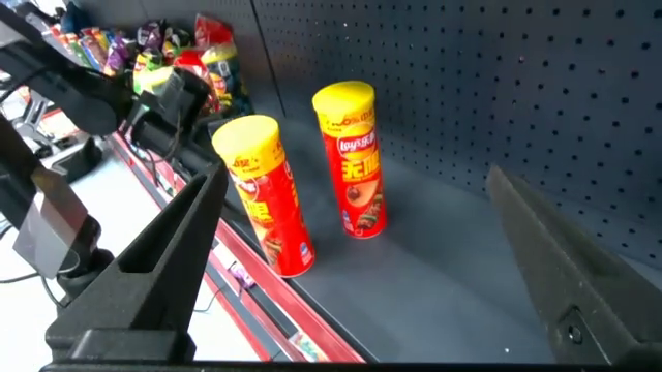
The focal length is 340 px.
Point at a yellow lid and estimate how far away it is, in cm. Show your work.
Location: (246, 145)
Edges: (220, 156), (278, 137)
Size in the image = √((278 - 220)² + (156 - 137)²) = 61 px
True size ≈ 5.7 cm
Distance = focal length · true size / size in the image = 340 · 5.7 / 61 = 31.8 cm
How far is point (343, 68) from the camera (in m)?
0.61
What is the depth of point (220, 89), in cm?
65.6
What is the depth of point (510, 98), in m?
0.41
